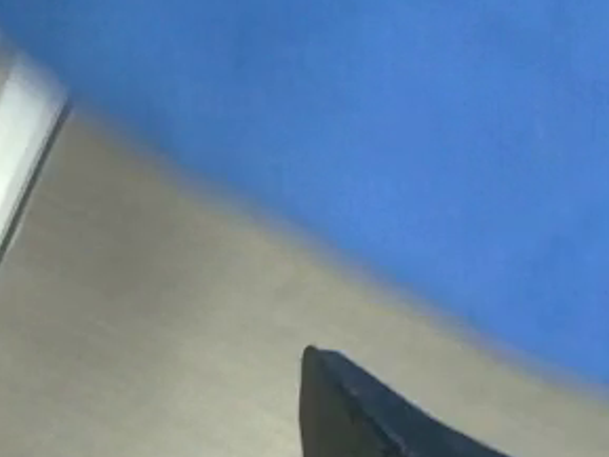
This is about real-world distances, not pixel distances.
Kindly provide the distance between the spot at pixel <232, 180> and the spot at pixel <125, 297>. About 5.3 centimetres
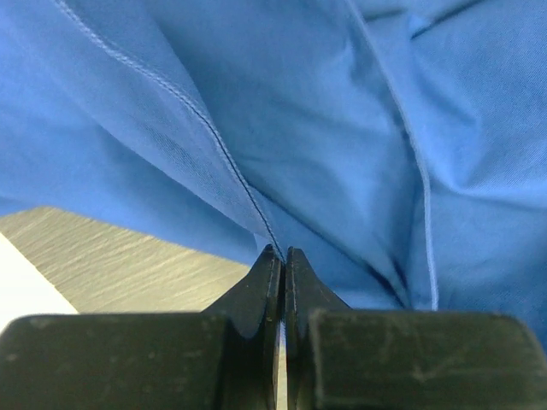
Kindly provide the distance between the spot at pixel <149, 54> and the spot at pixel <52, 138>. About 11.2 centimetres
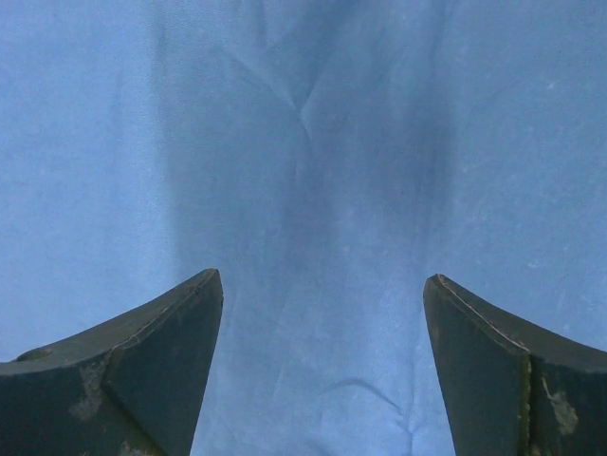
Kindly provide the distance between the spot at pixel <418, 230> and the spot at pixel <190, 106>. About 15.4 centimetres
